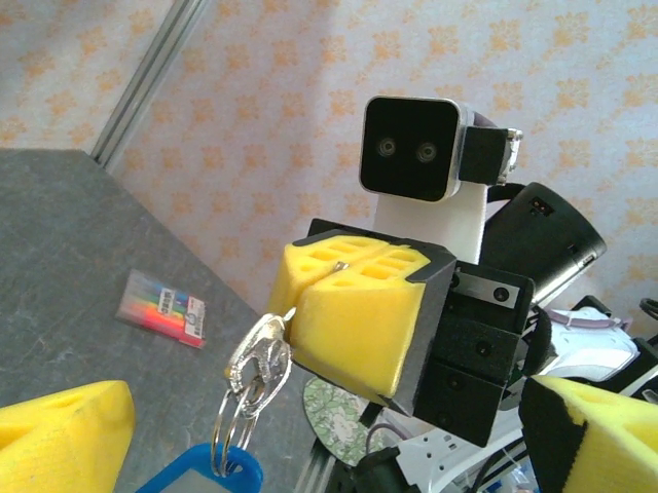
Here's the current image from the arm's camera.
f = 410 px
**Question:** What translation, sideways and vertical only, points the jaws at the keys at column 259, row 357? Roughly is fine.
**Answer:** left: 16 millimetres; up: 8 millimetres

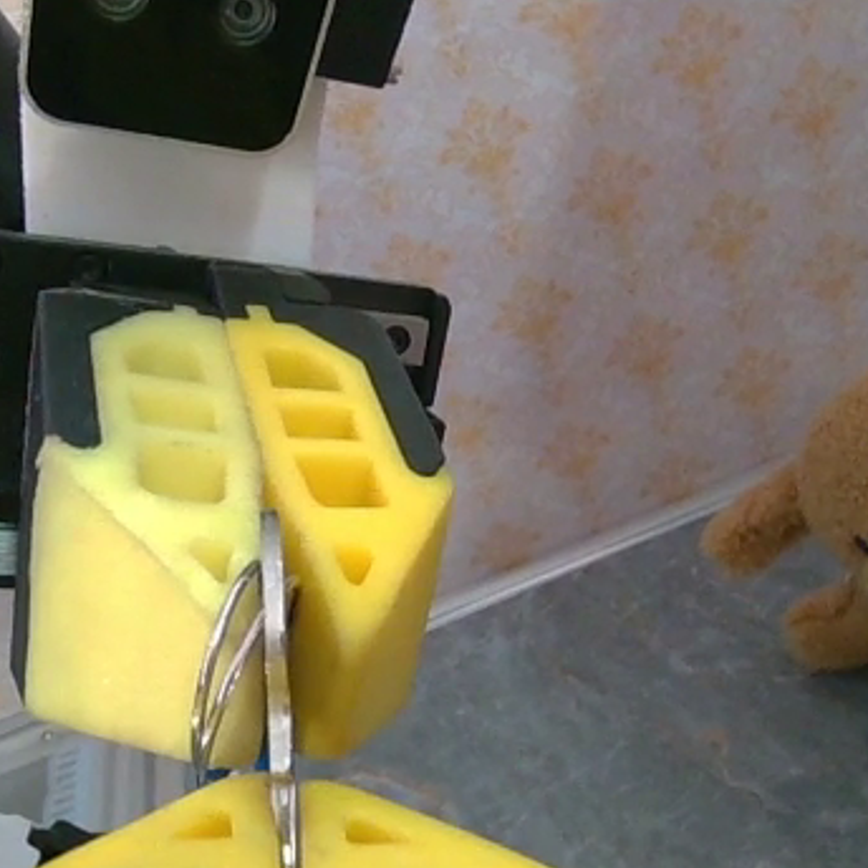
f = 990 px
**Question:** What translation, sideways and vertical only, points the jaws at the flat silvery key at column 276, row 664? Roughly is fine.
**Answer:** left: 3 millimetres; up: 13 millimetres

